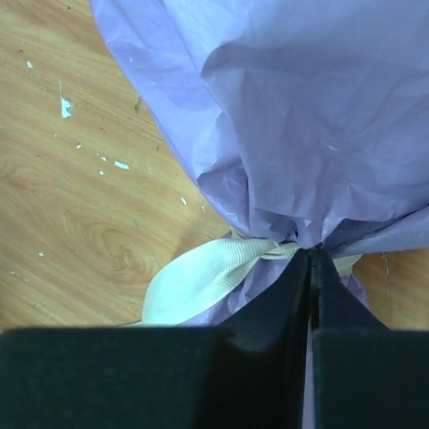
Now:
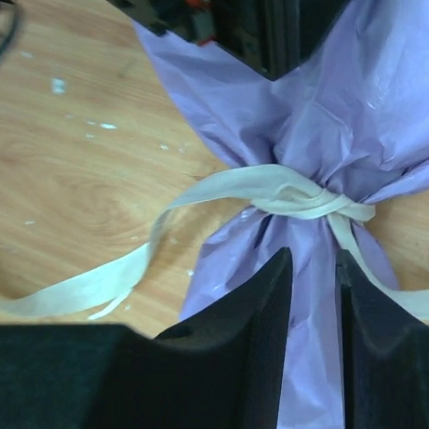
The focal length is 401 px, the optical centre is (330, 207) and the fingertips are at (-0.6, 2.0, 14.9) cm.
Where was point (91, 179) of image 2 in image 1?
[104, 221]
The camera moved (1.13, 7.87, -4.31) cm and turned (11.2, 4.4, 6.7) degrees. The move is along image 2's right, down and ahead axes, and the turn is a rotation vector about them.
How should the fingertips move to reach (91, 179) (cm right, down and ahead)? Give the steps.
Same point in image 1: (104, 221)
Lens distortion: small
Without the rotation = (104, 221) rotated by (-11.2, -4.4, -6.7) degrees = (61, 334)
Shift in y = 334 - 179 = 155 px
Pixels from centre = 334 - 207 = 127 px
Depth = (focal length * move down - pixels from centre * move ahead) / shift = (401 * 7.87 - 127 * (-4.31)) / 155 = (3155.87 - (-547.37)) / 155 = 3703.24 / 155 = 23.9 cm
Right of the camera: about -14.4 cm
Down from the camera: about -1.7 cm
From the fingertips = (right, down, depth) - fingertips = (-14.4, -1.7, 23.9) - (-0.6, 2.0, 14.9) = (-13.8, -3.7, 9.0) cm
Is that point where the fingertips would close? no
